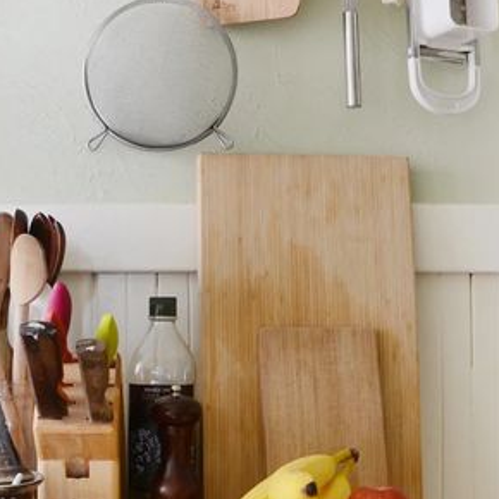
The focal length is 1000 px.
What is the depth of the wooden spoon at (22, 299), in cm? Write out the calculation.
Opposite edges: (24, 232), (24, 385)
Real span across the view ≈ 19.9 cm
Span in pixels = 385 − 232 = 153 px
Distance = focal length × real span / span in pixels = 1000 × 19.9 / 153 = 130.1 cm
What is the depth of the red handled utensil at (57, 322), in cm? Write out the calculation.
Opposite edges: (64, 283), (63, 361)
Real span across the view ≈ 10.1 cm
Span in pixels = √((64 − 63)² + (361 − 283)²) = 78 px
Distance = focal length × real span / span in pixels = 1000 × 10.1 / 78 = 129.5 cm
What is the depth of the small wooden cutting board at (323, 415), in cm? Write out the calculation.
Opposite edges: (357, 327), (357, 482)
Real span across the view ≈ 21.6 cm
Span in pixels = 482 − 327 = 155 px
Distance = focal length × real span / span in pixels = 1000 × 21.6 / 155 = 139.4 cm
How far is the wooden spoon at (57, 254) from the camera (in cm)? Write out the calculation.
Opposite edges: (53, 216), (52, 284)
Real span across the view ≈ 9.3 cm
Span in pixels = √((53 − 52)² + (284 − 216)²) = 68 px
Distance = focal length × real span / span in pixels = 1000 × 9.3 / 68 = 136.8 cm
